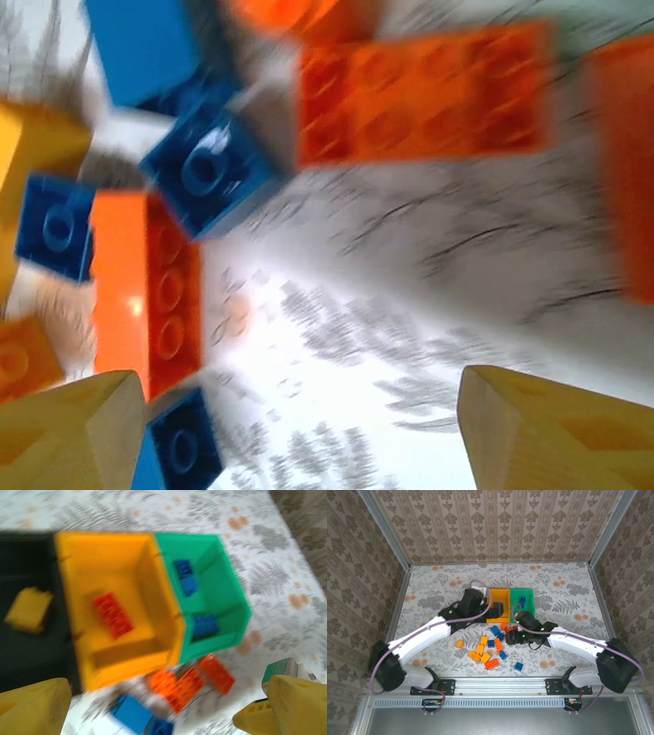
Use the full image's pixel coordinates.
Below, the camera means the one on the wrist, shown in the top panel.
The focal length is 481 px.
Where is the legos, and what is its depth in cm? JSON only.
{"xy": [427, 92], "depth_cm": 12.2}
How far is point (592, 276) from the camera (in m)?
0.13
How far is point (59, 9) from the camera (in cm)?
18.7
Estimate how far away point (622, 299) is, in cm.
12.6
